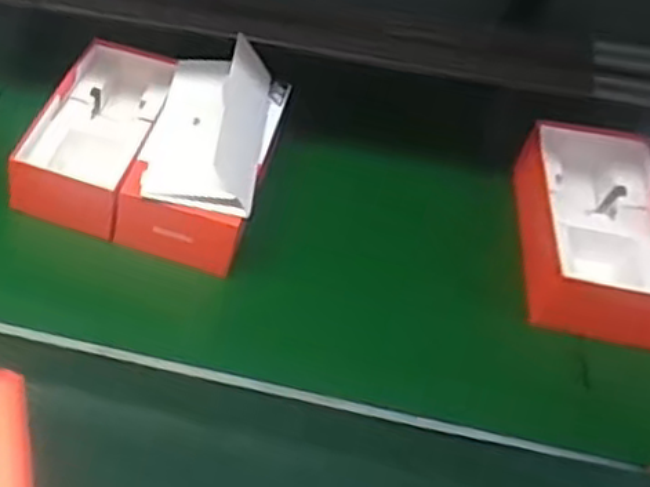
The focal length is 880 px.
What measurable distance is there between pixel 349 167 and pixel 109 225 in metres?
0.267

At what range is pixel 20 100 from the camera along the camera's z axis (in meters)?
0.772

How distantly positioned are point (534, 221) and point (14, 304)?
16.78 inches

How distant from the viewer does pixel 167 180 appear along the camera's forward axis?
648mm

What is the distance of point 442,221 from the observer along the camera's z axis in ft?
2.691

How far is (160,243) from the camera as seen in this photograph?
660 millimetres

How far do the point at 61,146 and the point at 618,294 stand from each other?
41.9 cm

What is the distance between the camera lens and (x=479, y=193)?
0.840 meters

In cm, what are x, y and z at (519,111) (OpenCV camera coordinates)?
(15.8, -11.6, 85.9)

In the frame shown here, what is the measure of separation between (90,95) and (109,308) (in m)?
0.186

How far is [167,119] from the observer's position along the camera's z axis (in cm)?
69.7

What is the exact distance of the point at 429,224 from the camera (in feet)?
2.682

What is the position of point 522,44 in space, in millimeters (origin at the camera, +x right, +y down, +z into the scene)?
(183, -200, 985)

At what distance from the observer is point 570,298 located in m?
0.700

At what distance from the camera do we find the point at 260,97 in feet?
2.362

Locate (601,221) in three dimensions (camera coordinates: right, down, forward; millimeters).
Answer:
(196, -17, 764)
